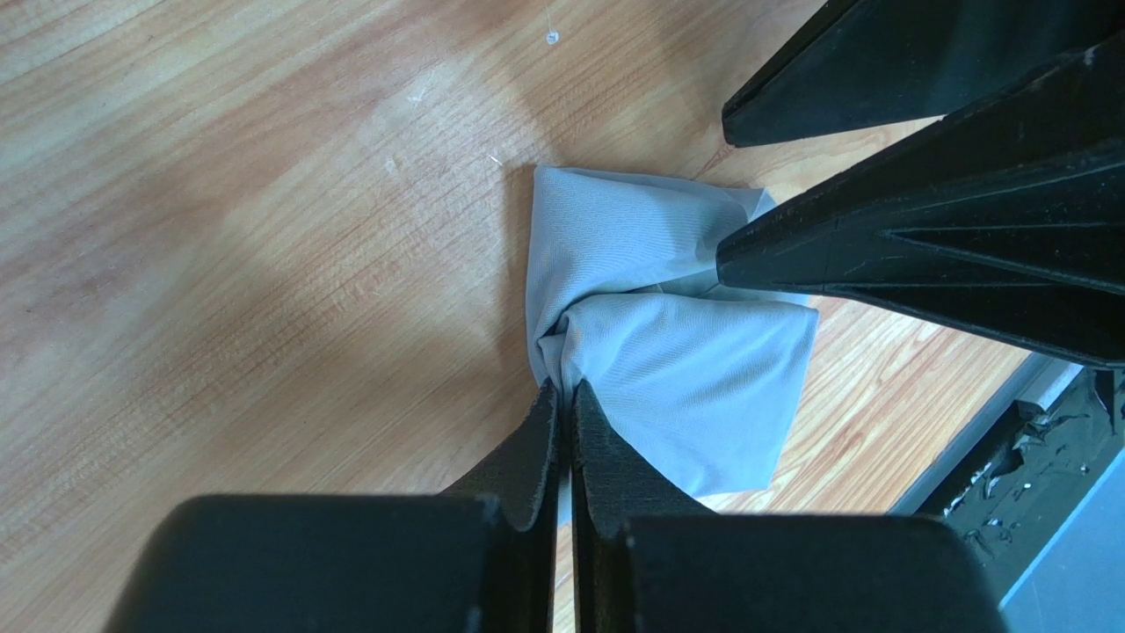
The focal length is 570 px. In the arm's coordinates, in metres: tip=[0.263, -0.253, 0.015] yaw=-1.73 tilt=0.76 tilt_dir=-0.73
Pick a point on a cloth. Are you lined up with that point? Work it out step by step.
Cloth: at (667, 337)
Spot straight below the gripper: (554, 384)
Offset right in the image ≈ 0.024 m
Offset up in the image ≈ 0.016 m
Image right, in the arm's axes = (cos(yaw), sin(yaw)) = (cos(-1.73), sin(-1.73)) = (-0.159, -0.987)
Image up, in the arm's axes = (-sin(yaw), cos(yaw)) = (0.987, -0.159)
Move = offset right × image right + offset up × image up = 0.024 × (-0.159, -0.987) + 0.016 × (0.987, -0.159) = (0.012, -0.026) m
Goal = tip + move = (0.263, -0.253) + (0.012, -0.026) = (0.275, -0.279) m
Length of the move = √(0.012² + (-0.026)²) = 0.029 m
Lined up (within 0.02 m)? 0.029 ≥ 0.02, so no
